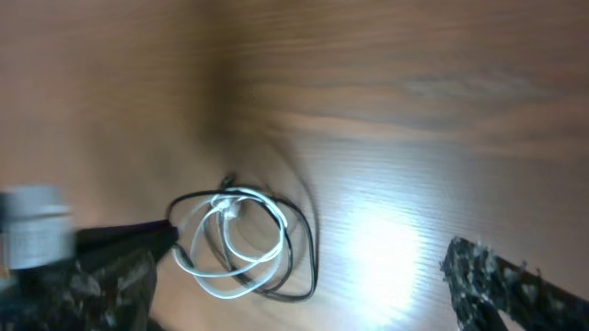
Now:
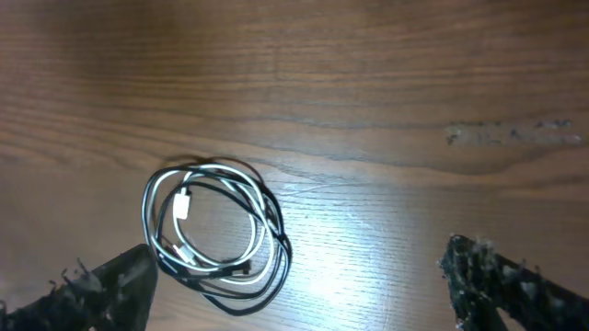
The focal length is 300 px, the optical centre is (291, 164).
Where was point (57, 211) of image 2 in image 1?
[121, 164]
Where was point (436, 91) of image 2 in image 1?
[384, 43]
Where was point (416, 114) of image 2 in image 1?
[368, 67]
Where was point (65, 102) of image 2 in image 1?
[121, 77]
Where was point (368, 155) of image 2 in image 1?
[331, 109]
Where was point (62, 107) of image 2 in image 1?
[119, 81]
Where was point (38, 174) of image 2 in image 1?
[108, 135]
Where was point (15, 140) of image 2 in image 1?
[95, 109]
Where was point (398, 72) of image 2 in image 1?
[349, 28]
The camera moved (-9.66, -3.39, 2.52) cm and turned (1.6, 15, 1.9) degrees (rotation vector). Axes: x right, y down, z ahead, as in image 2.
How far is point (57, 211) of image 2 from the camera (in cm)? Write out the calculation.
Same point in image 1: (121, 164)
Lens distortion: small
Without the rotation = (121, 164) rotated by (-1.6, -15, -1.9) degrees = (-4, 182)
Disparity in x = -4 - 57 = -61 px
Pixels from centre = -4 - 291 = -295 px
Depth = (focal length * move right - pixels from centre * move ahead) / disparity = (300 * (-9.66) - (-295) * 2.52) / (-61) = (-2898 - (-743.4)) / (-61) = -2154.6 / (-61) = 35.3 cm
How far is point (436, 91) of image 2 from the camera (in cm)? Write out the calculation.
Same point in image 1: (384, 43)
Lens distortion: small
Without the rotation = (384, 43) rotated by (-1.6, -15, -1.9) degrees = (298, 56)
Disparity in x = 298 - 436 = -138 px
Pixels from centre = 298 - 291 = 7 px
Depth = (focal length * move right - pixels from centre * move ahead) / disparity = (300 * (-9.66) - 7 * 2.52) / (-138) = (-2898 - 17.64) / (-138) = -2915.64 / (-138) = 21.1 cm
